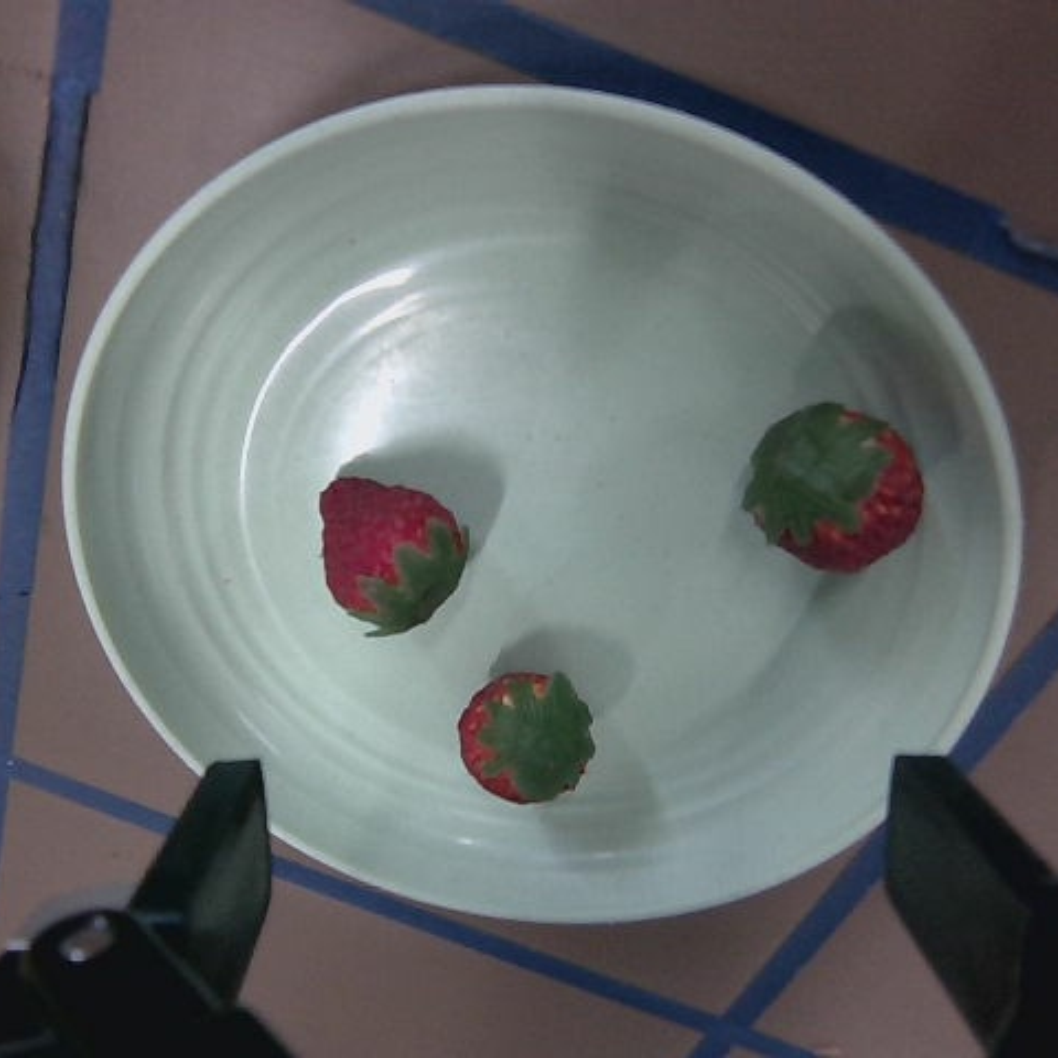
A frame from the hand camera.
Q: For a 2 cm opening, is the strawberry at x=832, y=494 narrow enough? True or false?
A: false
